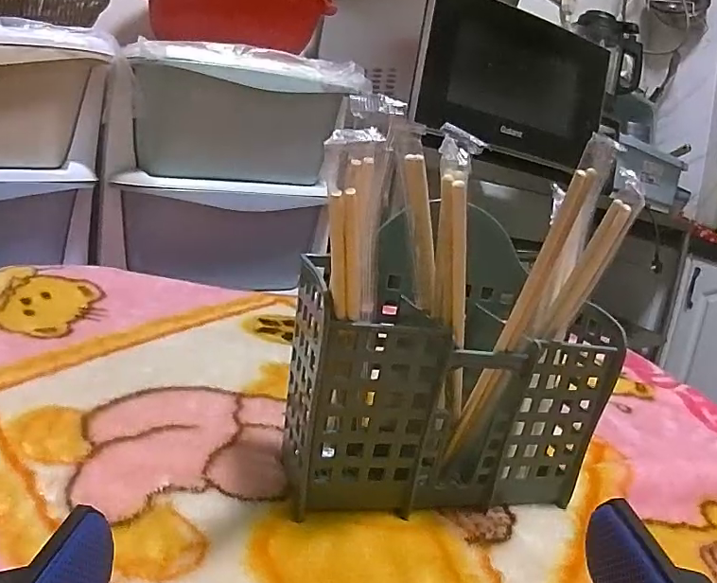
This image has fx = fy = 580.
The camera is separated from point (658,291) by 165.8 cm.
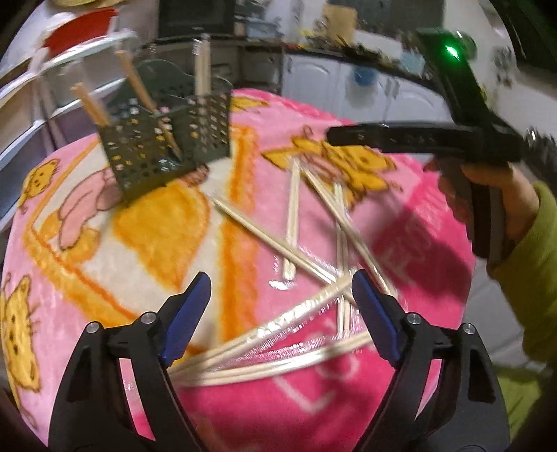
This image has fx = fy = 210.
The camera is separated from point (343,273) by 18.1 cm.
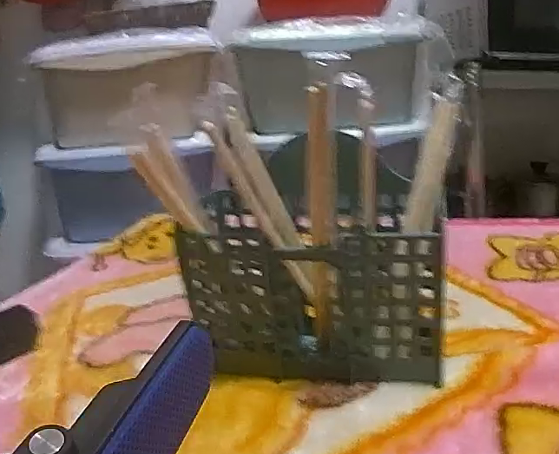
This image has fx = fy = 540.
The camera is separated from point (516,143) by 122.1 cm.
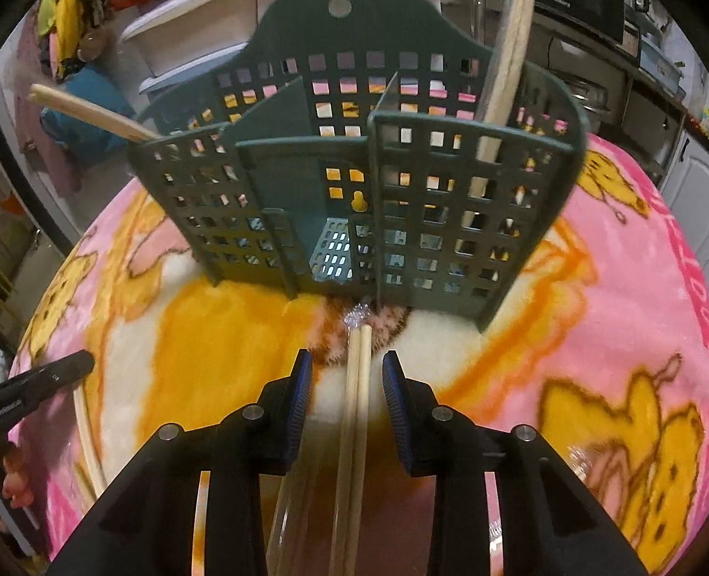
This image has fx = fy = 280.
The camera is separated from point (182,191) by 11.0 cm.
